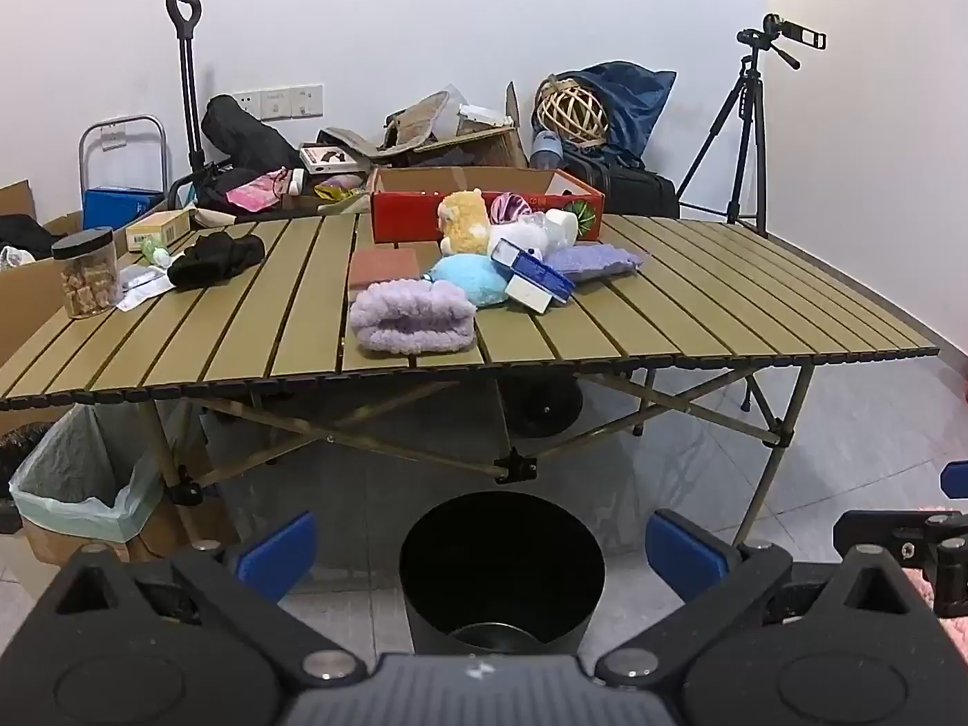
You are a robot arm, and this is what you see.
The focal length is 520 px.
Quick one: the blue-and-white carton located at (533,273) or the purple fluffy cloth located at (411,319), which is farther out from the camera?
The blue-and-white carton
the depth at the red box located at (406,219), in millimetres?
Approx. 677 millimetres
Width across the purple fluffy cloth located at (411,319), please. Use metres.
Approx. 0.062 metres
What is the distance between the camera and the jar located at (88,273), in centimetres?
Approx. 47.1 centimetres
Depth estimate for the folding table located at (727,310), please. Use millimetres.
Approx. 548 millimetres
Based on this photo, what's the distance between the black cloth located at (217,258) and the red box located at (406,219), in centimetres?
Approx. 26.1 centimetres
